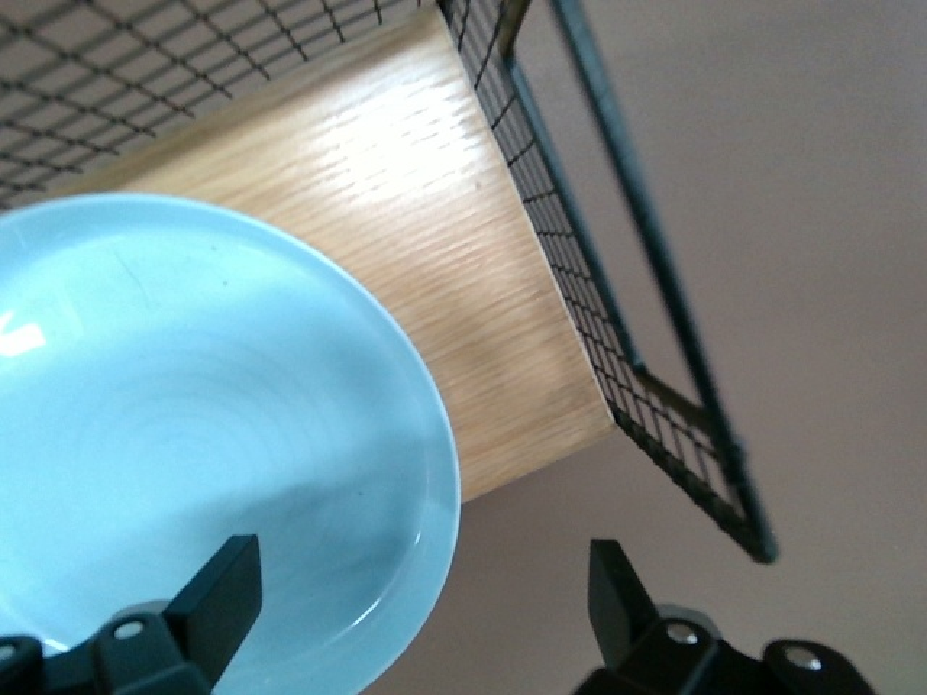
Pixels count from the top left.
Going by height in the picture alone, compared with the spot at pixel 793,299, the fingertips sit lower.
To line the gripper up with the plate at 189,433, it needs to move 84 mm left.
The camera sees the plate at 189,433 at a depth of 191 mm.
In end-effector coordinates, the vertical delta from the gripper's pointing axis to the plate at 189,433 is 28 mm up.
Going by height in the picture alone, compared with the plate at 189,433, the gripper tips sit lower.
